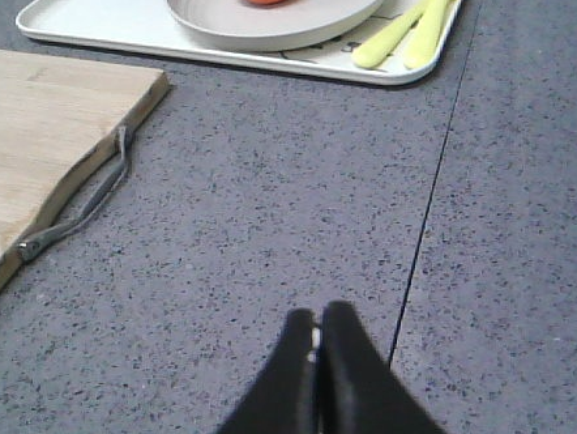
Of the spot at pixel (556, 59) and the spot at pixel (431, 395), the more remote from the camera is the spot at pixel (556, 59).
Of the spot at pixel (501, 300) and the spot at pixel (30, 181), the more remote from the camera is the spot at pixel (30, 181).
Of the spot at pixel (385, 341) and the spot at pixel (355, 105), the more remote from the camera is the spot at pixel (355, 105).
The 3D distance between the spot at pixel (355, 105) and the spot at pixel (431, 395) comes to 0.224 m.
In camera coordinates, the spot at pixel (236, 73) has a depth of 0.497 m.
